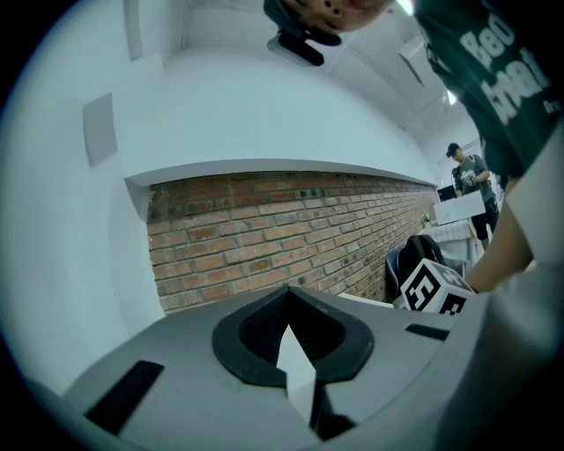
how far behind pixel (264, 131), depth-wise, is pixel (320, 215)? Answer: approx. 17.0 cm
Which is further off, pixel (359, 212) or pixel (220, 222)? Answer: pixel (359, 212)
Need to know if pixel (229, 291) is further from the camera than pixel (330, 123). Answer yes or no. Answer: no
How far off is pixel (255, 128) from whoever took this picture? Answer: approx. 53.1 cm
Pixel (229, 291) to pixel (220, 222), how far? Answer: approx. 28.3 cm
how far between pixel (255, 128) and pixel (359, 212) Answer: approx. 80.7 cm
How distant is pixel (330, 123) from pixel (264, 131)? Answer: approx. 52.7 cm
